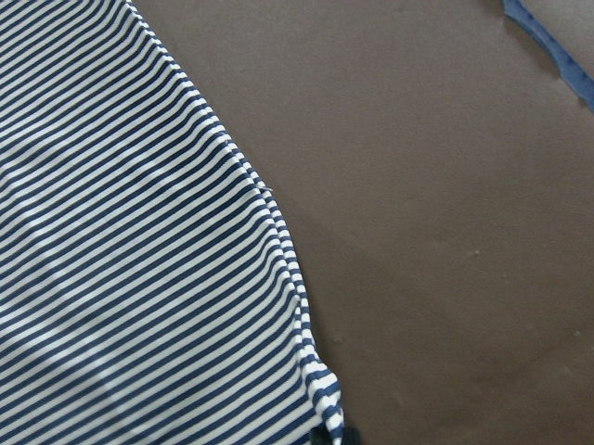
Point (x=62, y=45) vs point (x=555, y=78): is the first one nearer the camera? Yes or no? no
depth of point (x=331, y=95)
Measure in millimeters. 222 millimetres
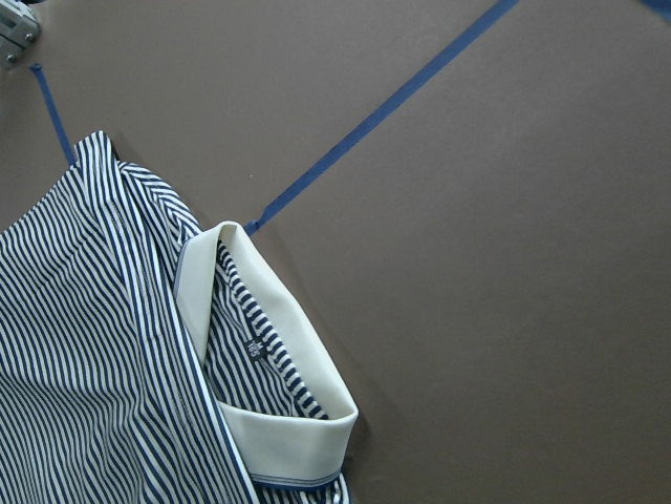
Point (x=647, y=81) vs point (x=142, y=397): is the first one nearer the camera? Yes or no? yes
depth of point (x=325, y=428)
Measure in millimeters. 270 millimetres
